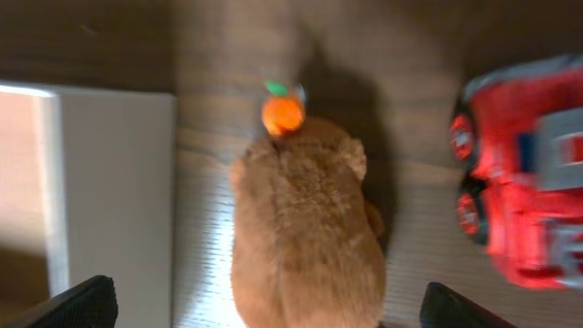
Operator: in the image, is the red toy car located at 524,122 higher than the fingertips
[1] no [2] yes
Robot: [2] yes
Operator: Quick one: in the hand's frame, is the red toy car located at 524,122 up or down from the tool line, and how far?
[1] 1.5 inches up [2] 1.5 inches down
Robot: [1] 1.5 inches up
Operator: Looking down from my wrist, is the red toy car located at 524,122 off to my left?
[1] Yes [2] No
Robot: [2] No
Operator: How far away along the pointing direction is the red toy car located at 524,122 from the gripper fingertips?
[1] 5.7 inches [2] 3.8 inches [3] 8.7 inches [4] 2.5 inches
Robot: [4] 2.5 inches
